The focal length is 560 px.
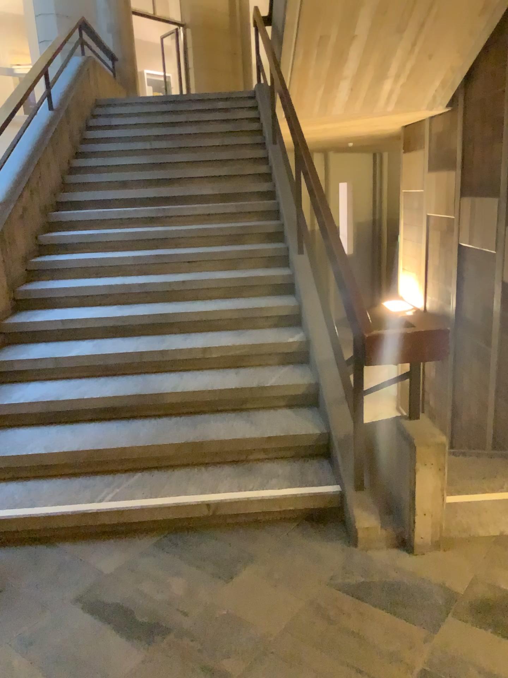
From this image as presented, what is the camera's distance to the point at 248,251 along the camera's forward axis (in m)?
4.33

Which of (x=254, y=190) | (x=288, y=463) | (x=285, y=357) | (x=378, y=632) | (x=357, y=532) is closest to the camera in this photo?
(x=378, y=632)

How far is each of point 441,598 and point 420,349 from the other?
2.99 ft

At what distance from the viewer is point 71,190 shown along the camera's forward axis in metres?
4.93

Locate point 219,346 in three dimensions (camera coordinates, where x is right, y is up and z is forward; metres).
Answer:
(-0.21, -0.10, 3.47)

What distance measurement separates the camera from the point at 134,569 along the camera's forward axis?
7.53 feet

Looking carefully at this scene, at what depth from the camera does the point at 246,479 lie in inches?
106

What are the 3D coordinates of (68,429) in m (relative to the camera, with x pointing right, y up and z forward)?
(-0.99, -0.53, 3.03)

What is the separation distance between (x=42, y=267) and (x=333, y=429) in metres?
2.56

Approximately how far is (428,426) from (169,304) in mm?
2018

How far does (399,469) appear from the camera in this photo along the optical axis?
2570 millimetres

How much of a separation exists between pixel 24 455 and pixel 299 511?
1.44 m

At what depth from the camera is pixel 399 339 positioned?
2.10 meters

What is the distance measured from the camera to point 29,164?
4328 millimetres

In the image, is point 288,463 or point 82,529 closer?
point 82,529

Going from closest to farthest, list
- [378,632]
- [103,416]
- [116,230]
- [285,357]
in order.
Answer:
[378,632] < [103,416] < [285,357] < [116,230]

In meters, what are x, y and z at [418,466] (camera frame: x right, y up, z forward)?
(0.66, -0.54, 2.25)

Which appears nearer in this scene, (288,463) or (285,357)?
(288,463)

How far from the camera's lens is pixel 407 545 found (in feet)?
7.67

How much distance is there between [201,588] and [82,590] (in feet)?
1.53

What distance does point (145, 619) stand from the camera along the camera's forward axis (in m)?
2.03

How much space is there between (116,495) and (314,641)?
113cm

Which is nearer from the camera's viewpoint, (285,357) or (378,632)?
(378,632)
